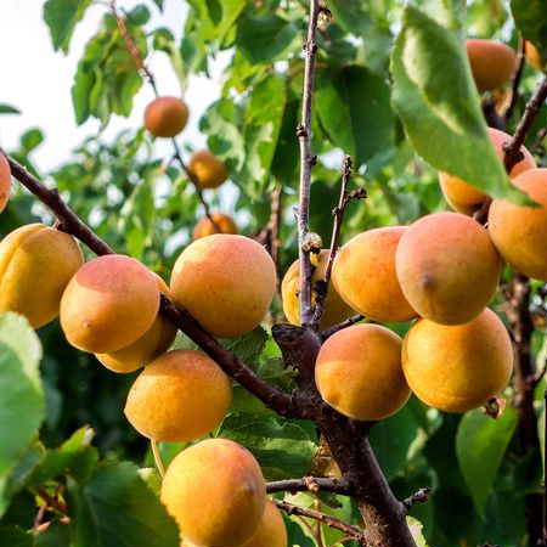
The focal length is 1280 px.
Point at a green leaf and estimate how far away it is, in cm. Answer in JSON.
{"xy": [445, 106], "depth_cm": 47.9}
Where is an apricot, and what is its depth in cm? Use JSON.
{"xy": [215, 494], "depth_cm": 53.1}
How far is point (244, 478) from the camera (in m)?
0.537
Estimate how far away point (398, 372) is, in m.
0.581
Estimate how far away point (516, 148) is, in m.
0.523
